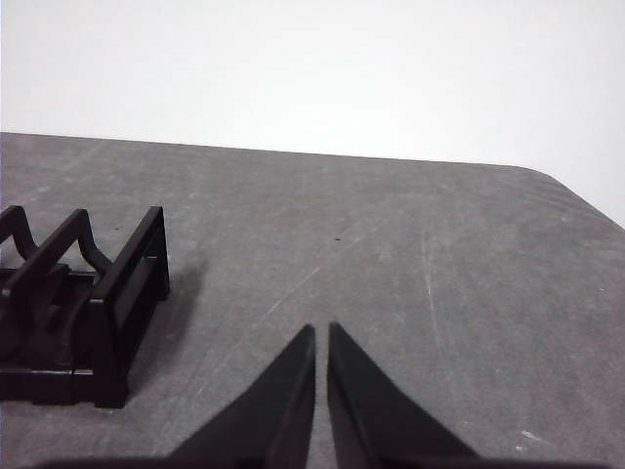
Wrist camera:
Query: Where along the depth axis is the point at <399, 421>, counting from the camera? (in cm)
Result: 7.4 centimetres.
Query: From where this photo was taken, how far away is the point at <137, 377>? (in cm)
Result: 28.4 centimetres.
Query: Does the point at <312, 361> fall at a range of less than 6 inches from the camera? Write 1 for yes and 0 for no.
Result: 1
